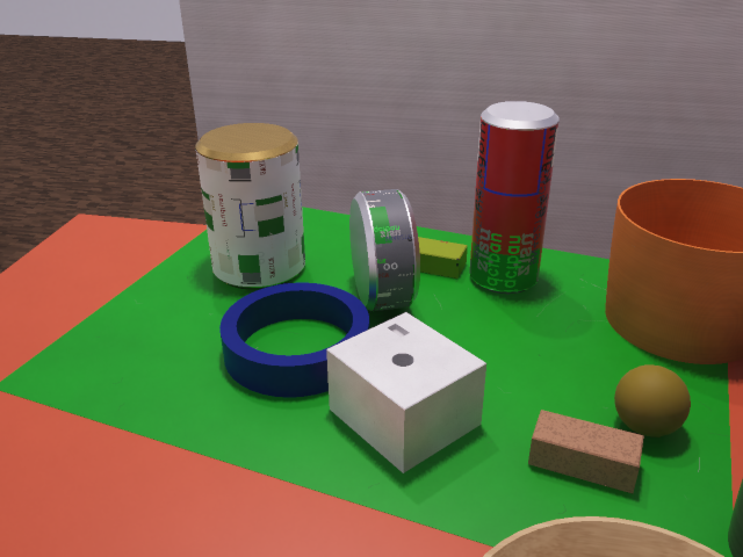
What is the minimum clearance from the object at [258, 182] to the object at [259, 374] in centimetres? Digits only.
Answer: 3.3
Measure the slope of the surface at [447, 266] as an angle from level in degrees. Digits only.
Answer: 90
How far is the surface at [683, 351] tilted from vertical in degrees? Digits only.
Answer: 5
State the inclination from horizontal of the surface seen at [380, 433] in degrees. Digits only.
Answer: 90
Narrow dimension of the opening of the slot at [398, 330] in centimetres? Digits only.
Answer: 0.7
